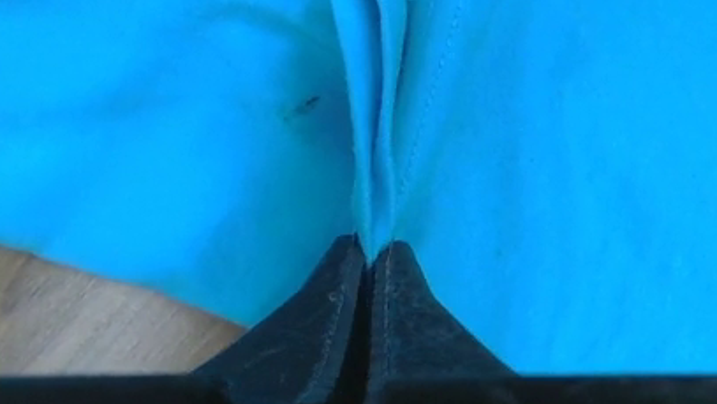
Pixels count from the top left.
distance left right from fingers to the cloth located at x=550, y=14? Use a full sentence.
The horizontal offset in the image from the tool tip to the cloth located at x=550, y=14 is 46 millimeters to the right.
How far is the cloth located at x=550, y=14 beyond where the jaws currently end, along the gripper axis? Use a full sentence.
Looking down the gripper's axis, the fingertips are behind the cloth located at x=550, y=14 by 67 millimeters.
